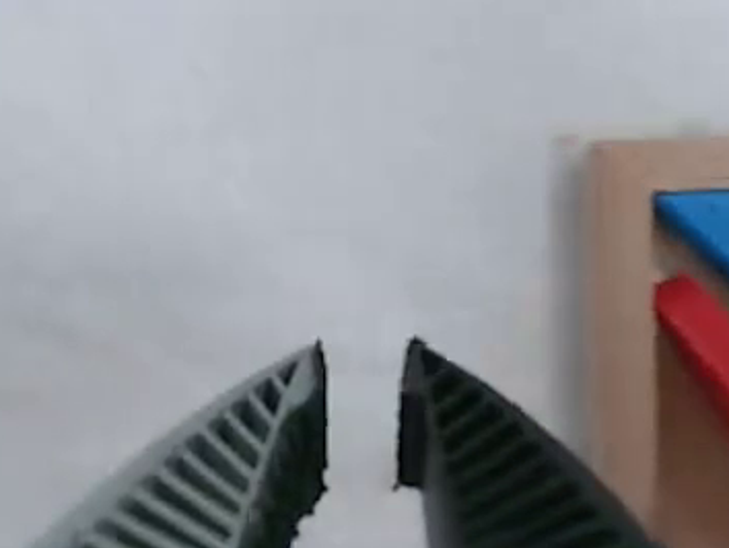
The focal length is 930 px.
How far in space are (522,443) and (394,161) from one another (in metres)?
0.07

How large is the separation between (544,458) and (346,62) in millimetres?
89

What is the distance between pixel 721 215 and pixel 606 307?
2.5 cm

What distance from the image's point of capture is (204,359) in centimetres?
16.8

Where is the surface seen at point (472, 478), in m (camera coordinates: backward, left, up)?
(-0.101, -0.012, -0.022)

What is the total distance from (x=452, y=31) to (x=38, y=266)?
0.281 ft

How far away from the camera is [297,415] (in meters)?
0.11

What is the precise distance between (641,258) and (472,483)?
0.07 meters

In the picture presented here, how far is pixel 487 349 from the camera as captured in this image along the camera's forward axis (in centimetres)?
16.8

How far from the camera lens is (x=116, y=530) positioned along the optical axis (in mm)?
93

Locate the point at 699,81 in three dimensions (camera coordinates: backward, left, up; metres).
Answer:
(-0.167, -0.061, 0.035)

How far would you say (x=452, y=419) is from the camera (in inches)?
4.44

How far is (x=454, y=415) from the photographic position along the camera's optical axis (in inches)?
4.48

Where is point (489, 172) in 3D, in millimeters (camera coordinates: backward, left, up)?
(-167, -23, 18)

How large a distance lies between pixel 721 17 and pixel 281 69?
0.266 ft

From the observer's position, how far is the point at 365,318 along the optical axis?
0.551ft

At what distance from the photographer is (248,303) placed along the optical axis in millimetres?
168

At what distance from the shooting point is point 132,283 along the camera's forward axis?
168 millimetres
